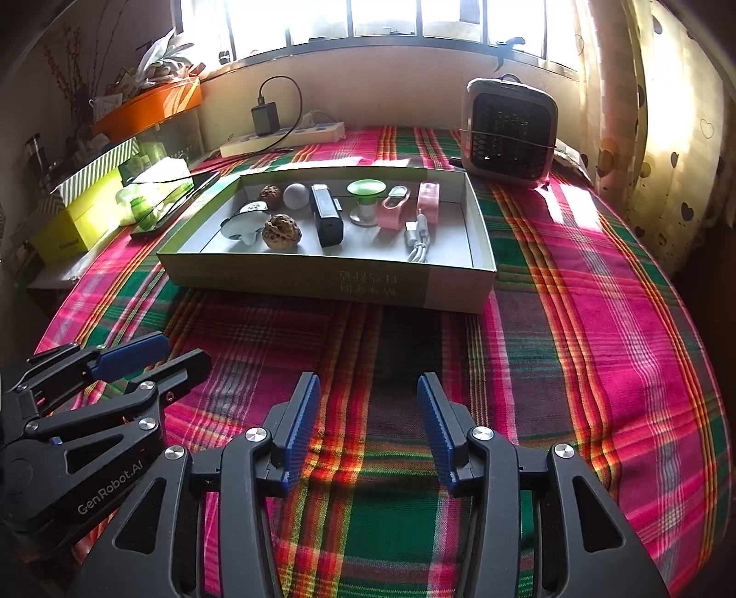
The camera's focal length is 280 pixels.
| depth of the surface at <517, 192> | 288 mm |
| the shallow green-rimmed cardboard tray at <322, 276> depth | 165 mm |
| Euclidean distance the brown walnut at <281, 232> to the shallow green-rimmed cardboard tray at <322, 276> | 66 mm |
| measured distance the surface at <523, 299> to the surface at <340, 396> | 137 mm |
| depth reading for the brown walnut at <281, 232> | 203 mm |
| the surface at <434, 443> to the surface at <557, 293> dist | 160 mm |
